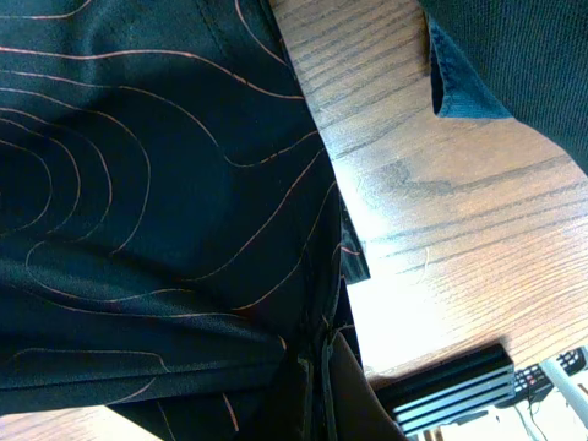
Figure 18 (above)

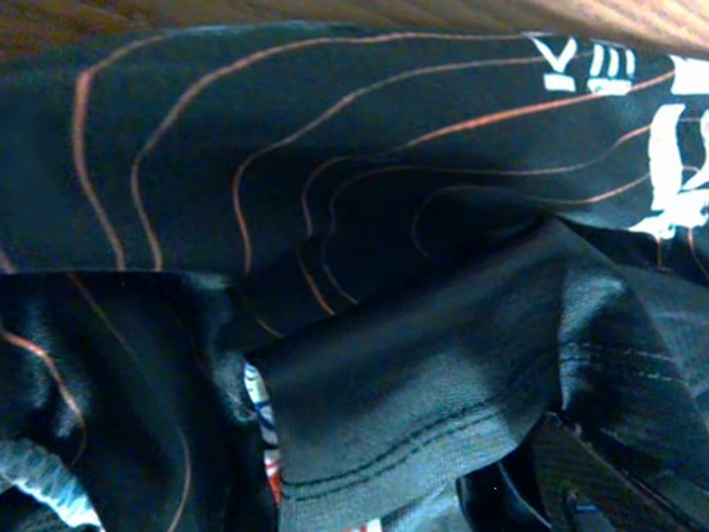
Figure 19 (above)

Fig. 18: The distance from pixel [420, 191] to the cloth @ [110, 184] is 15.4 cm.
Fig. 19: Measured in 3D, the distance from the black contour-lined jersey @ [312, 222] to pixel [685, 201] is 11.3 cm.
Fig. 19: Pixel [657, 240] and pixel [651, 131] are 3.6 cm apart.
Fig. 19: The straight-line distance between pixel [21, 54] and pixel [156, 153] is 2.1 cm.
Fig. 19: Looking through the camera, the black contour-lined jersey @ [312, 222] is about 9.0 cm away.
